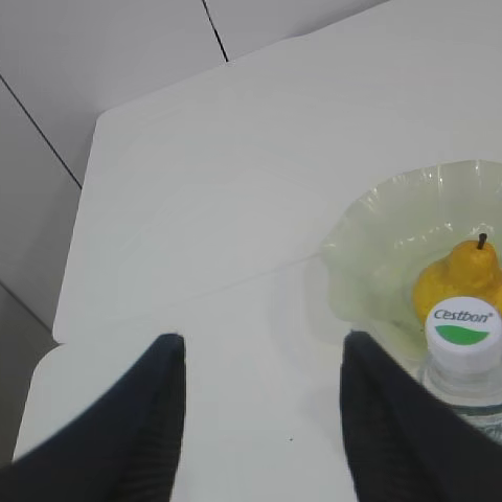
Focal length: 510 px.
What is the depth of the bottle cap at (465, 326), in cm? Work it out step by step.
Actual span ≈ 3.3 cm
Edges: (465, 297), (465, 373)
Apparent span = 373 − 297 = 76 px
Distance = focal length × actual span / apparent span = 510 × 3.3 / 76 = 22.1 cm
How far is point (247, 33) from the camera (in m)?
0.98
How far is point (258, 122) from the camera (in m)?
0.79
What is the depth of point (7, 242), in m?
1.21
